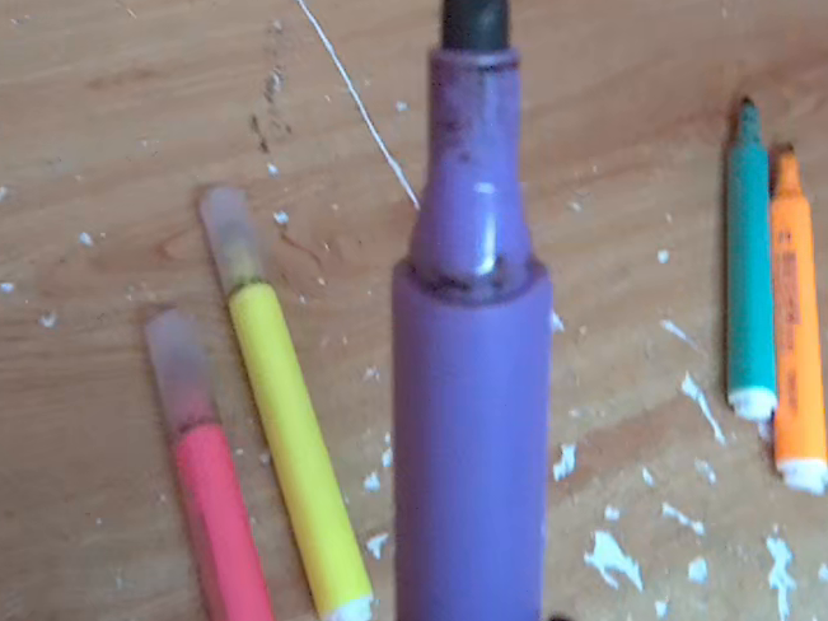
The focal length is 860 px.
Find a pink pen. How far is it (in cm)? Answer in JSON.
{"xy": [206, 470], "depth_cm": 24.7}
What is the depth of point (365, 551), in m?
0.256
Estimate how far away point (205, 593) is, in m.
0.242
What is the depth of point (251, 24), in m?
0.337
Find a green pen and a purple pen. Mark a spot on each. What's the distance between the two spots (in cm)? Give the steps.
Green pen: pixel (749, 167), depth: about 32.6 cm
Purple pen: pixel (469, 294), depth: about 7.5 cm
Difference across the image: about 11.3 cm
Depth difference = 32.6 - 7.5 = 25.1 cm
Straight-line distance = sqrt(difference across the image^2 + depth difference^2) = sqrt(11.3^2 + 25.1^2) = 27.5 cm
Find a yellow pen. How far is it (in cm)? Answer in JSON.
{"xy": [299, 453], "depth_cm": 25.4}
